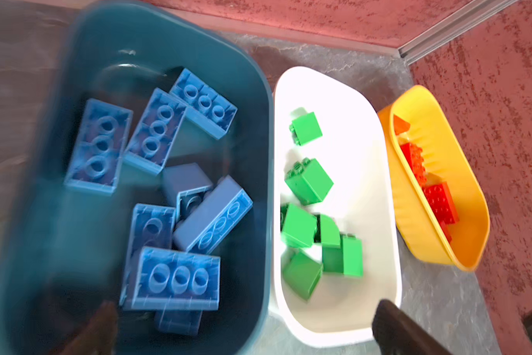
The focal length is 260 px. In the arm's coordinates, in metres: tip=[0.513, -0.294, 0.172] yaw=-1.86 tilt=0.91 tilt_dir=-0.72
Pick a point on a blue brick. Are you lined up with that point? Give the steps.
Blue brick: pixel (93, 170)
Where the gripper would land if lowered straight down: (170, 292)
Gap right in the image ≈ -0.059 m
Gap up in the image ≈ 0.079 m
Image right, in the arm's axes = (cos(yaw), sin(yaw)) = (cos(-1.86), sin(-1.86)) = (-0.285, -0.958)
Image up, in the arm's axes = (-sin(yaw), cos(yaw)) = (0.958, -0.285)
Move = gap right × image right + gap up × image up = -0.059 × (-0.285, -0.958) + 0.079 × (0.958, -0.285) = (0.092, 0.034) m
Target = tip + move = (0.513, -0.294) + (0.092, 0.034) = (0.605, -0.260) m
Distance to move = √(0.092² + 0.034²) = 0.098 m
Lined up (within 0.02 m)? 0.098 ≥ 0.02, so no
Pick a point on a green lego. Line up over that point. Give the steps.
Green lego: pixel (308, 182)
Where the gripper would land if lowered straight down: (170, 292)
Gap right in the image ≈ 0.144 m
Gap up in the image ≈ 0.094 m
Image right, in the arm's axes = (cos(yaw), sin(yaw)) = (cos(-1.86), sin(-1.86)) = (-0.285, -0.958)
Image up, in the arm's axes = (-sin(yaw), cos(yaw)) = (0.958, -0.285)
Move = gap right × image right + gap up × image up = 0.144 × (-0.285, -0.958) + 0.094 × (0.958, -0.285) = (0.049, -0.165) m
Target = tip + move = (0.513, -0.294) + (0.049, -0.165) = (0.562, -0.459) m
Distance to move = √(0.049² + (-0.165)²) = 0.172 m
Lined up already (within 0.02 m)? 0.172 ≥ 0.02, so no
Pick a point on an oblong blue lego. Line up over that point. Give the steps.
Oblong blue lego: pixel (210, 112)
Where the gripper would land if lowered straight down: (170, 292)
Gap right in the image ≈ 0.032 m
Gap up in the image ≈ 0.149 m
Image right, in the arm's axes = (cos(yaw), sin(yaw)) = (cos(-1.86), sin(-1.86)) = (-0.285, -0.958)
Image up, in the arm's axes = (-sin(yaw), cos(yaw)) = (0.958, -0.285)
Move = gap right × image right + gap up × image up = 0.032 × (-0.285, -0.958) + 0.149 × (0.958, -0.285) = (0.134, -0.073) m
Target = tip + move = (0.513, -0.294) + (0.134, -0.073) = (0.647, -0.367) m
Distance to move = √(0.134² + (-0.073)²) = 0.153 m
Lined up already (within 0.02 m)? 0.153 ≥ 0.02, so no
